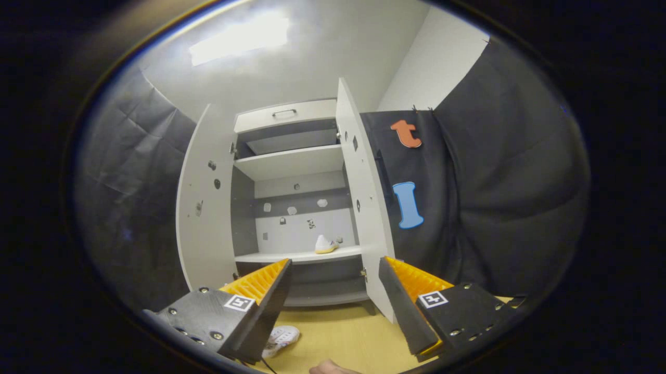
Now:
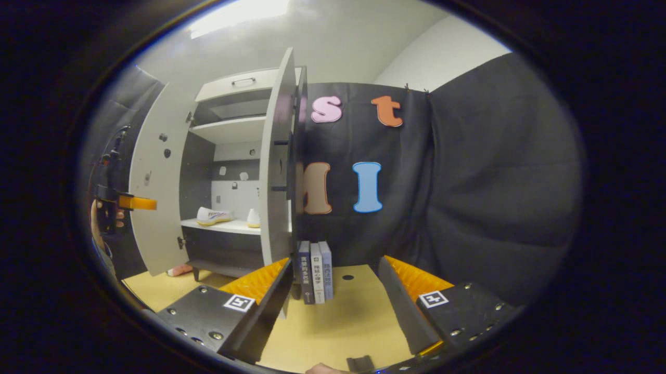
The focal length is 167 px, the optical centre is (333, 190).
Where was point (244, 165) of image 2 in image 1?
[291, 200]
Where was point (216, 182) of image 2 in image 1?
[260, 219]
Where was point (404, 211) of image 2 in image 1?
[443, 220]
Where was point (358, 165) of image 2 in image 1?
[396, 187]
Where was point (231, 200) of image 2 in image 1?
[280, 235]
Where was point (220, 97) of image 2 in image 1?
[262, 129]
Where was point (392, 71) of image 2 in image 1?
[390, 100]
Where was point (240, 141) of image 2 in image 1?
[282, 176]
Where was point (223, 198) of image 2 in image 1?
[271, 235]
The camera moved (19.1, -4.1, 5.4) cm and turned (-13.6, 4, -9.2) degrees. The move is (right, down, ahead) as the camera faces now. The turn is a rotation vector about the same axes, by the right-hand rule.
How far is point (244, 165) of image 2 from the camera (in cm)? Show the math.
Match in image 1: (291, 200)
Lens distortion: too large to triangulate
Depth ≈ 77.8 cm
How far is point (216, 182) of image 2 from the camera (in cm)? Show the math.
Match in image 1: (260, 219)
Lens distortion: too large to triangulate
Depth ≈ 75.2 cm
